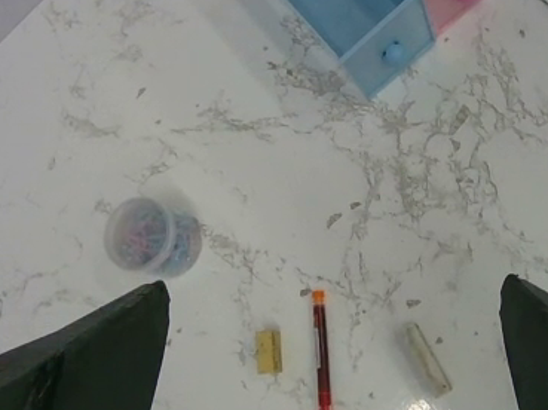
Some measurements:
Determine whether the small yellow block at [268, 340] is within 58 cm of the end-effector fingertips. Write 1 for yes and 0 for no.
1

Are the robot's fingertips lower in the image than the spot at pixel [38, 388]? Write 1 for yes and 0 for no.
0.

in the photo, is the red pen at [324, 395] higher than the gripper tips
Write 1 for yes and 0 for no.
0.

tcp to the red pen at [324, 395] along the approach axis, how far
9.5 cm or so.

